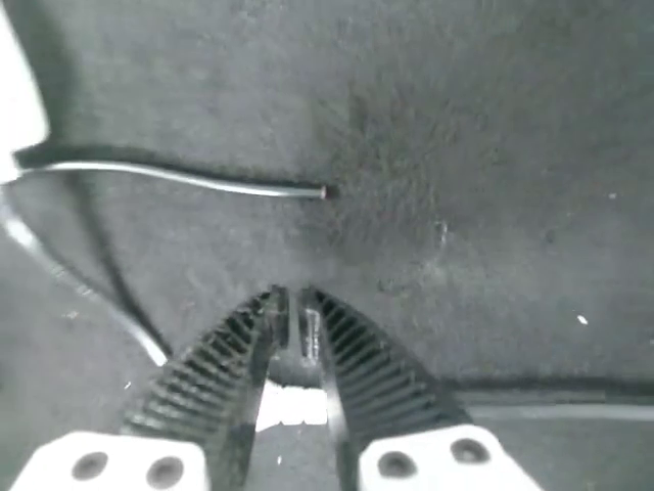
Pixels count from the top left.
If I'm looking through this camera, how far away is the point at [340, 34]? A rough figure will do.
11 cm

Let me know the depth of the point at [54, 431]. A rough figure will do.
16 cm

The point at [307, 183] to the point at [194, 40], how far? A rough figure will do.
4 cm

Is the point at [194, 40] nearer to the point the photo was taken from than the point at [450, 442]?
no

